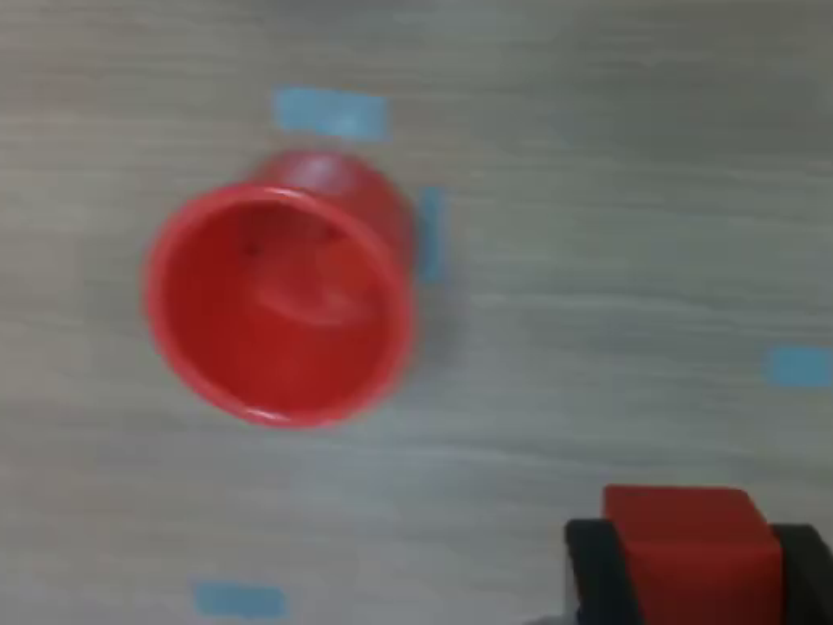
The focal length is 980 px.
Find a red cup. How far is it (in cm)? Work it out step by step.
Position in the image: (279, 279)
Edges: (279, 155), (279, 426)
Apparent size = 426 - 155 = 271 px
Actual size ≈ 10.6 cm
Depth = focal length * actual size / apparent size = 980 * 10.6 / 271 = 38.3 cm
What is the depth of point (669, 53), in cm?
37.7
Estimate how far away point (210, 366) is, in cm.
37.4
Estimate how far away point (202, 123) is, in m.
0.40
